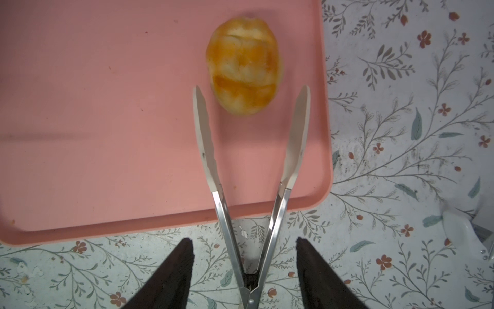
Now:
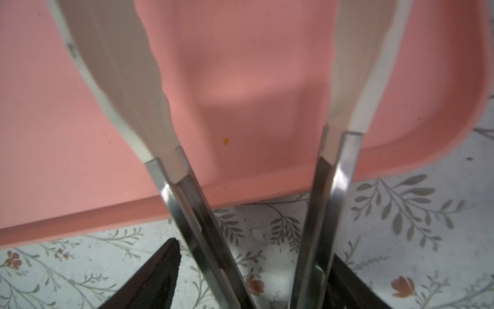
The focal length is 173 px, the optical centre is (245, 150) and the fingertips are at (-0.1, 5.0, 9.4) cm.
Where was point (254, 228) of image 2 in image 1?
[242, 230]
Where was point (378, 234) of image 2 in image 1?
[297, 235]
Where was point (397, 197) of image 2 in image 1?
[305, 219]
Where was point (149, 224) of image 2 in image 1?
[185, 227]
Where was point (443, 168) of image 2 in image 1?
[323, 207]
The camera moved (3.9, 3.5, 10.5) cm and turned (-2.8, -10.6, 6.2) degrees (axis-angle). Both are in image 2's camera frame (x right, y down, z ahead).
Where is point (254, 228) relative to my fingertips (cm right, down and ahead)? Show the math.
In image 1: (242, 230)
Lens distortion: small
Without the rotation = (242, 230) rotated by (2.8, 10.6, -6.2) degrees = (282, 219)
Parallax in x = 282 - 254 = 28 px
Pixels from centre = 282 - 245 = 37 px
Depth = (focal length * move right - pixels from centre * move ahead) / parallax = (173 * 3.9 - 37 * 10.5) / 28 = (674.7 - 388.5) / 28 = 286.2 / 28 = 10.2 cm
Right of the camera ≈ 0.5 cm
Down from the camera ≈ 4.3 cm
Offset = (right, down, depth) - fingertips = (0.5, 4.3, 10.2) - (-0.1, 5.0, 9.4) = (0.6, -0.7, 0.8) cm
If I closed now, would that point be between the fingertips? maybe
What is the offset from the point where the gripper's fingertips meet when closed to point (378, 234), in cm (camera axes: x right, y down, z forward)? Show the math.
In image 1: (297, 235)
Lens distortion: small
Without the rotation = (297, 235) rotated by (2.8, 10.6, -6.2) degrees = (342, 223)
Parallax in x = 342 - 378 = -36 px
Pixels from centre = 342 - 245 = 97 px
Depth = (focal length * move right - pixels from centre * move ahead) / parallax = (173 * 3.9 - 97 * 10.5) / (-36) = (674.7 - 1018.5) / (-36) = -343.8 / (-36) = 9.6 cm
Right of the camera ≈ 7.4 cm
Down from the camera ≈ 4.4 cm
Offset = (right, down, depth) - fingertips = (7.4, 4.4, 9.6) - (-0.1, 5.0, 9.4) = (7.5, -0.6, 0.2) cm
If I closed now, would that point be between the fingertips? no
